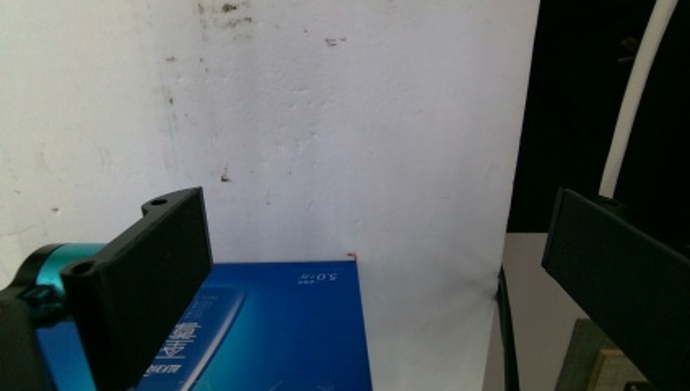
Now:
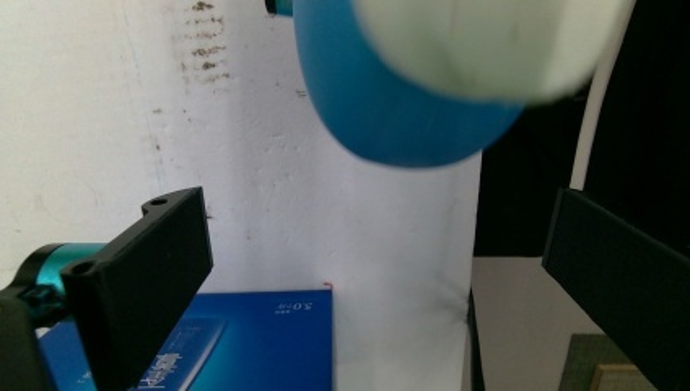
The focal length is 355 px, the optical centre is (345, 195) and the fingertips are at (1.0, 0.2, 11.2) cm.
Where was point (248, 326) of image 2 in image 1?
[269, 297]
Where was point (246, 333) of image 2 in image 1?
[268, 304]
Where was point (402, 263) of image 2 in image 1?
[432, 233]
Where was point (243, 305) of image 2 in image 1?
[263, 275]
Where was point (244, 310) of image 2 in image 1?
[265, 280]
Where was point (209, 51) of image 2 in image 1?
out of view
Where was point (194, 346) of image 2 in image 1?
[213, 315]
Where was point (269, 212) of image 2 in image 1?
[291, 175]
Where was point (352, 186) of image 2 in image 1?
[382, 148]
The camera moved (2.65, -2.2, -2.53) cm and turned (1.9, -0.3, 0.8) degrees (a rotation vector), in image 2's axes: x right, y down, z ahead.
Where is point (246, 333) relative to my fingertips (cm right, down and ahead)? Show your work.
Match in image 1: (268, 304)
Lens distortion: small
Without the rotation = (268, 304) rotated by (-1.9, 0.3, -0.8) degrees = (271, 318)
Disparity in x = 271 - 246 = 25 px
Pixels from centre = 271 - 345 = -74 px
Depth = (focal length * move right - pixels from centre * move ahead) / disparity = (355 * 2.65 - (-74) * (-2.53)) / 25 = (940.75 - 187.22) / 25 = 753.53 / 25 = 30.1 cm
Right of the camera = (x - centre x) * depth / focal length = (246 - 345) * 30.1 / 355 = -8.4 cm
Down from the camera = (y - centre y) * depth / focal length = (333 - 195) * 30.1 / 355 = 11.7 cm
Offset = (right, down, depth) - fingertips = (-8.4, 11.7, 30.1) - (1.0, 0.2, 11.2) = (-9.4, 11.5, 18.9) cm
Between the fingers? no
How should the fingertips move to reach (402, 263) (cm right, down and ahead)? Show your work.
Match in image 1: (432, 233)
Lens distortion: small
Without the rotation = (432, 233) rotated by (-1.9, 0.3, -0.8) degrees = (435, 244)
Disparity in x = 435 - 402 = 33 px
Pixels from centre = 435 - 345 = 90 px
Depth = (focal length * move right - pixels from centre * move ahead) / disparity = (355 * 2.65 - 90 * (-2.53)) / 33 = (940.75 - (-227.7)) / 33 = 1168.45 / 33 = 35.4 cm
Right of the camera = (x - centre x) * depth / focal length = (402 - 345) * 35.4 / 355 = 5.7 cm
Down from the camera = (y - centre y) * depth / focal length = (263 - 195) * 35.4 / 355 = 6.8 cm
Offset = (right, down, depth) - fingertips = (5.7, 6.8, 35.4) - (1.0, 0.2, 11.2) = (4.7, 6.6, 24.2) cm
Between the fingers? no
